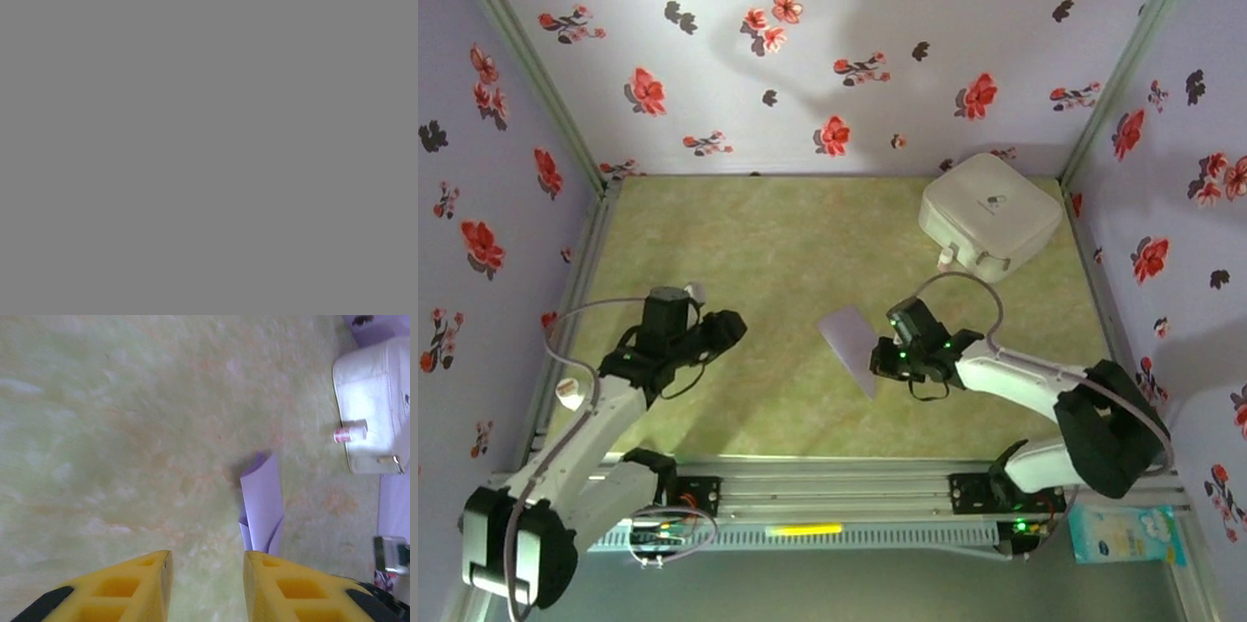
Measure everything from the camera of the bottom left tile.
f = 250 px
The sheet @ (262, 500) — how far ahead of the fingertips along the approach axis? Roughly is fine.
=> About 19 cm
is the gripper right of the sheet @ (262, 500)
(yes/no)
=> No
